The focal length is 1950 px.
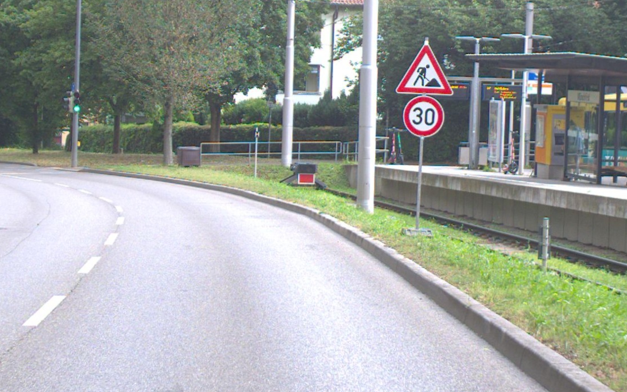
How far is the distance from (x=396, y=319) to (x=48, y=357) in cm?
396

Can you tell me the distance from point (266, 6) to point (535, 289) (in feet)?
179

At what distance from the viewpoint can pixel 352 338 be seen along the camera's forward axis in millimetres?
14525

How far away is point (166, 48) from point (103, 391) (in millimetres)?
59072

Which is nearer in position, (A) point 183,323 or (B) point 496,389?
(B) point 496,389

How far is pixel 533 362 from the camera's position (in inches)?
498

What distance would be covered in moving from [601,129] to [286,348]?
115ft

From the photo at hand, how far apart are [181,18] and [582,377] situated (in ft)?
198

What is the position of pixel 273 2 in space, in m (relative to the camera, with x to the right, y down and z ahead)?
(-1.47, -7.03, 71.39)

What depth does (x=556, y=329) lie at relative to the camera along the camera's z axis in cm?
1365

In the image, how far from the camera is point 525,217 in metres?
46.5

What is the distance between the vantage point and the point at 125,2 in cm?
7242

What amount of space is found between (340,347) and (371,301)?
405 centimetres

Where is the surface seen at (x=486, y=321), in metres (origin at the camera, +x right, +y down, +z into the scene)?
(1.34, 0.96, 15.20)

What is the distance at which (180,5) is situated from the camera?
70.8 meters

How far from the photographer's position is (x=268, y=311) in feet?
55.3

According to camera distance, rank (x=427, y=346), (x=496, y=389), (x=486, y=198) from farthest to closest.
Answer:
1. (x=486, y=198)
2. (x=427, y=346)
3. (x=496, y=389)

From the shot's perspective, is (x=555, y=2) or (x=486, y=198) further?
(x=555, y=2)

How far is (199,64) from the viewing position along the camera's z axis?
72770 millimetres

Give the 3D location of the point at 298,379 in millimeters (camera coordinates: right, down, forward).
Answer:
(-96, 1136, 12217)

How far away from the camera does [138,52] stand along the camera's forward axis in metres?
71.3

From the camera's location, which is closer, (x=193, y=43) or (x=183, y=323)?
(x=183, y=323)

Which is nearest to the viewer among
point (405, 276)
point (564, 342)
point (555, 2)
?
point (564, 342)
